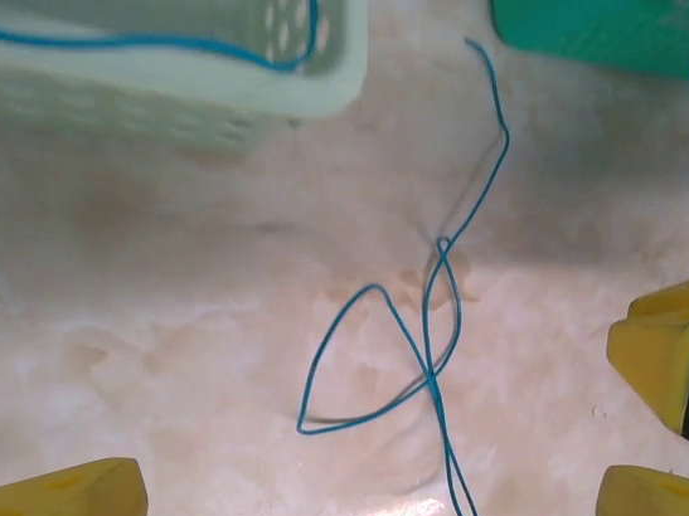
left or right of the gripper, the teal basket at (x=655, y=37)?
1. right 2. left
1. right
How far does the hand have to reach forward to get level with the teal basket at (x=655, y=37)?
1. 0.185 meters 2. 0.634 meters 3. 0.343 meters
1. 0.185 meters
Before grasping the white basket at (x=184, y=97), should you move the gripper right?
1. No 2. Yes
1. No
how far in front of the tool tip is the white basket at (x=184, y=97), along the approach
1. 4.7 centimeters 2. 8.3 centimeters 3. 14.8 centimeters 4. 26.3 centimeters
1. 4.7 centimeters
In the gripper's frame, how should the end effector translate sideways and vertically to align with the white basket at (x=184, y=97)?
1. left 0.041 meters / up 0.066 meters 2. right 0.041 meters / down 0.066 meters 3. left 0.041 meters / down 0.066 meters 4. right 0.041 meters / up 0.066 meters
1. left 0.041 meters / up 0.066 meters
